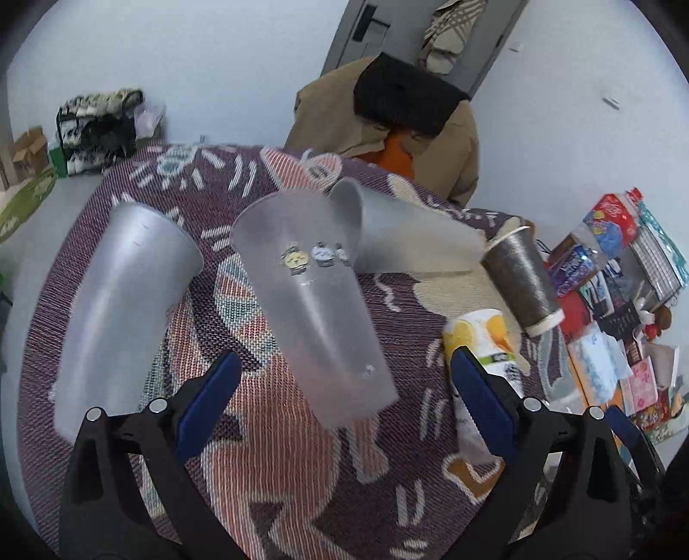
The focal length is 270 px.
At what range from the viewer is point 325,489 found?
0.144 meters

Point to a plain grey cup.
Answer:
(116, 297)

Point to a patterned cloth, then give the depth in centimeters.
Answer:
(267, 474), 13.8 centimeters

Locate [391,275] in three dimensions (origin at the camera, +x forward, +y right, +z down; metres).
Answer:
(0.282, 0.050, -0.001)

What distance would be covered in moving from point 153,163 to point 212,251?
0.441ft

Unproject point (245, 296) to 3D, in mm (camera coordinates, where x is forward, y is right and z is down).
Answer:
(212, -84, 17)

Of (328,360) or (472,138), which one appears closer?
(328,360)

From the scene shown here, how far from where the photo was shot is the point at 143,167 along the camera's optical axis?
0.213m

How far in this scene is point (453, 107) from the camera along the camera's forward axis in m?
0.607

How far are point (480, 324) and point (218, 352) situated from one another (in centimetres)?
21.3

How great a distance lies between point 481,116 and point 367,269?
1544mm

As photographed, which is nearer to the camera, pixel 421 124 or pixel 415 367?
pixel 415 367

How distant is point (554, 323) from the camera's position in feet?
0.854

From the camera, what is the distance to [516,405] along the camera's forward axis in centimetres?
6.7

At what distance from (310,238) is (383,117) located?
0.697 m

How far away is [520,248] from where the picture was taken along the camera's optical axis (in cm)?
29.2

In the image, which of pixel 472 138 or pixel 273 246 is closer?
pixel 273 246

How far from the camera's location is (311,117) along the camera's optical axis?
0.723 metres

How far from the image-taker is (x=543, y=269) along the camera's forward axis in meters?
0.288
